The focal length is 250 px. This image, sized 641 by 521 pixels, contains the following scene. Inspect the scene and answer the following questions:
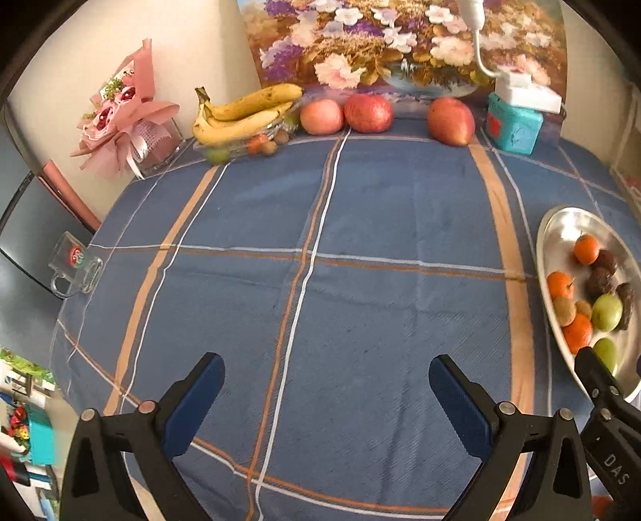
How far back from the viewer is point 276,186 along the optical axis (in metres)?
0.310

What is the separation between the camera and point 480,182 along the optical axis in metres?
0.239

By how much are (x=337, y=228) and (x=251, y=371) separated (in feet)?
0.538

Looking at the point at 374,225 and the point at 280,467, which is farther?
the point at 374,225

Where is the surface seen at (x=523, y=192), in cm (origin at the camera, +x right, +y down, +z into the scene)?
(25.0, -11.2, 21.9)

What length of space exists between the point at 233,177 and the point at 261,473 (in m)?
0.388

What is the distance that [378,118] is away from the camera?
0.305 metres

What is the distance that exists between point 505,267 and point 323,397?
8.07 inches

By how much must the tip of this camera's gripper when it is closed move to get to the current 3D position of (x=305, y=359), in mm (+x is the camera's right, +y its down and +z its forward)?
(-15, 29, 64)

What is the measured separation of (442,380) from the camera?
90 mm

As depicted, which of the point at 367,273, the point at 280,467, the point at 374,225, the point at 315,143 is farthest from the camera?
the point at 315,143

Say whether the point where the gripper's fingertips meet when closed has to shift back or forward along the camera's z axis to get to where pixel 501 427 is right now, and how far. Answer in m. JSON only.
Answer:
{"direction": "back", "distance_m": 0.077}

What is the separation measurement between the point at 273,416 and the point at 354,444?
2.69 inches

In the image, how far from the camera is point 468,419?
66 millimetres

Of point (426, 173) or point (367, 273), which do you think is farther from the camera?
point (426, 173)

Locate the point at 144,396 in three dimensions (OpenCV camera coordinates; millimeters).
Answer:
(-204, 130, 201)

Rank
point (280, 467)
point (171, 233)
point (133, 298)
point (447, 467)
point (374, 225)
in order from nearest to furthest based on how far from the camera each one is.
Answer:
point (447, 467) → point (280, 467) → point (374, 225) → point (133, 298) → point (171, 233)

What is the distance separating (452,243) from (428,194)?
0.230 ft

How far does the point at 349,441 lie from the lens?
0.155 metres

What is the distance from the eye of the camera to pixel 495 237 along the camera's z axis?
0.208 metres

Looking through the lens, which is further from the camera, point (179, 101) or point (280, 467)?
point (179, 101)

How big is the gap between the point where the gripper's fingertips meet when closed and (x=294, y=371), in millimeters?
76

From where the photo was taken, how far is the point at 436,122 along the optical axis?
0.884ft

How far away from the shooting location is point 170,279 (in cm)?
27.2

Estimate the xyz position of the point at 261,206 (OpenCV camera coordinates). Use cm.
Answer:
(-7.9, -9.5, 29.5)

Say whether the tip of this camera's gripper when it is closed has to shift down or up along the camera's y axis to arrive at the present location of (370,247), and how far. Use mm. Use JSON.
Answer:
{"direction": "up", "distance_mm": 67}

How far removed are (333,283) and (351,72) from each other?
36.8 centimetres
